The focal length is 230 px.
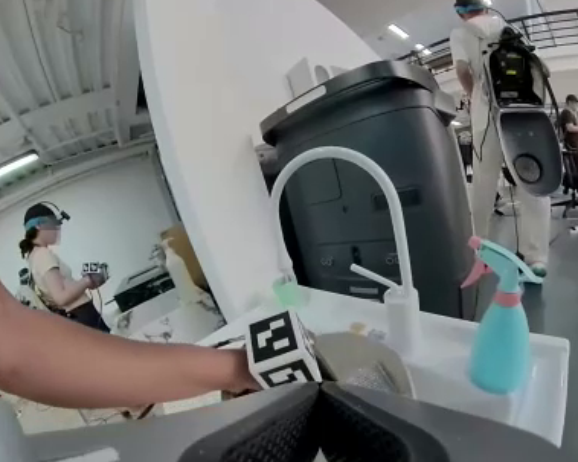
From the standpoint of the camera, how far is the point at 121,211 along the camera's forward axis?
3225 millimetres

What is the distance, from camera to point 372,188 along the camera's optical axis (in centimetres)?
56.7

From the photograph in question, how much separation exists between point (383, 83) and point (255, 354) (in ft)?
1.909

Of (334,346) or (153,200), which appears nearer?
(334,346)

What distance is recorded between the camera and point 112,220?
3.146 meters

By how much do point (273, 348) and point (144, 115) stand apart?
11.368 feet

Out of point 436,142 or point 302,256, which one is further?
point 302,256

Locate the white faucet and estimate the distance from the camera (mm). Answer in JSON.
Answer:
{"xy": [401, 316], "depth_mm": 311}

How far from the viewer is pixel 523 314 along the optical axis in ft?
0.568

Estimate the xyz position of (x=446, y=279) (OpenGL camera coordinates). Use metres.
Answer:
(0.412, -0.120, -0.511)

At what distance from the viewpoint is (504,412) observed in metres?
0.153

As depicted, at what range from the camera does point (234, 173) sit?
2.280 feet

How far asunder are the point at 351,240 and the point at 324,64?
2.030m

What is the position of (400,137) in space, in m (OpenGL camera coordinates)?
(0.257, 0.229, -0.499)

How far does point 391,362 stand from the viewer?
310 mm

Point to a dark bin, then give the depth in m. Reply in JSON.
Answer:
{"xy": [343, 221], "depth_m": 0.656}

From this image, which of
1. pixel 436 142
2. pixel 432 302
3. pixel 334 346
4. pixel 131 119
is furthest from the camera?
pixel 131 119

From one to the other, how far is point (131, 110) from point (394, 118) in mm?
3134

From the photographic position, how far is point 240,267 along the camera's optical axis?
692mm
